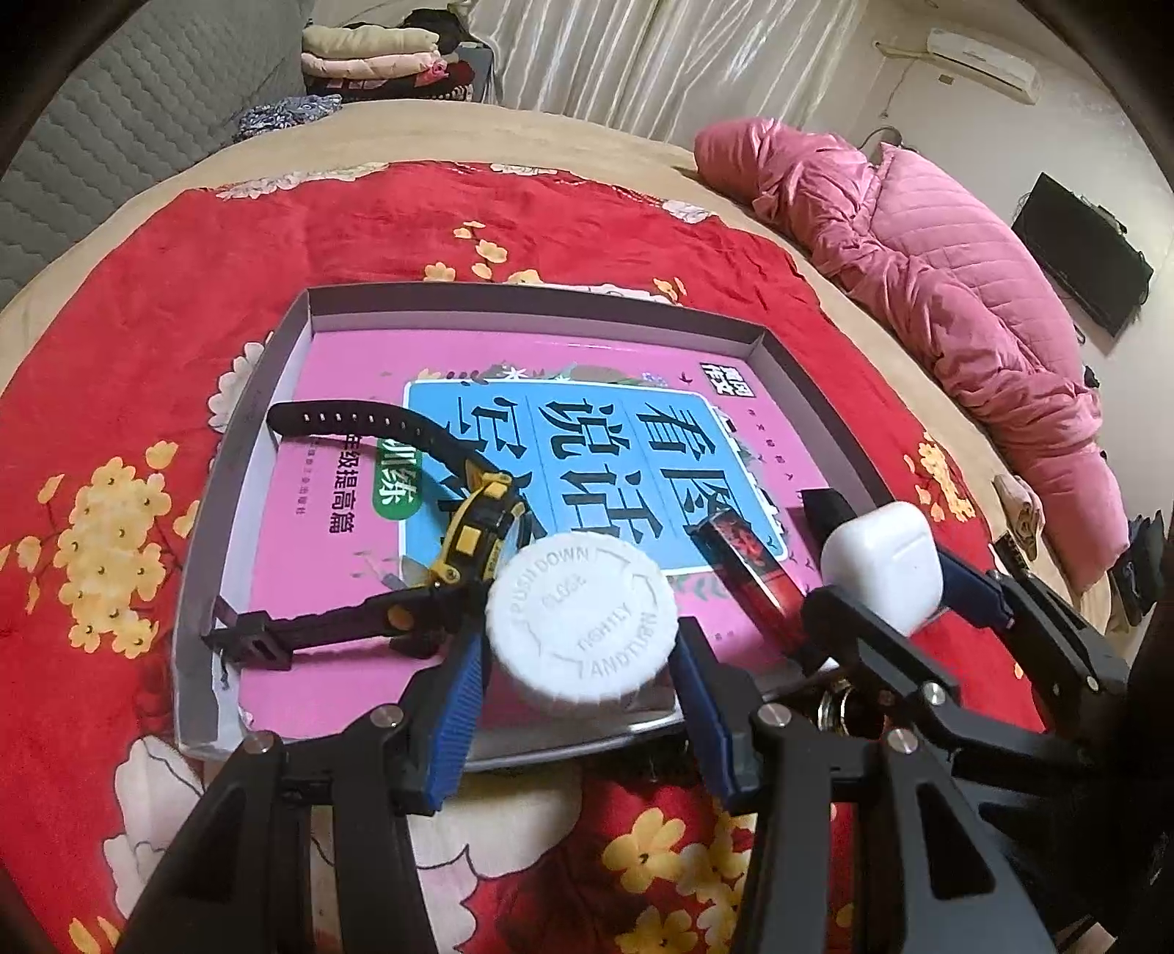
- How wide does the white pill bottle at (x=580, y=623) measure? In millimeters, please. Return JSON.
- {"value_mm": 47}
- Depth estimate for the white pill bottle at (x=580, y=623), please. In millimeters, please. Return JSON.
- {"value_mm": 106}
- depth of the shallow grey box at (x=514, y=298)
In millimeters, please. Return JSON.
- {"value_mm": 236}
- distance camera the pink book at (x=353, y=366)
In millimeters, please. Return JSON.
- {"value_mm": 200}
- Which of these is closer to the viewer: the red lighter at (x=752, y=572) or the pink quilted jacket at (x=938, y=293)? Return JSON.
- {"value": "red lighter"}
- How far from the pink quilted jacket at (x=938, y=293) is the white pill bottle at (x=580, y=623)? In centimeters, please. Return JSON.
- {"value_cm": 79.1}
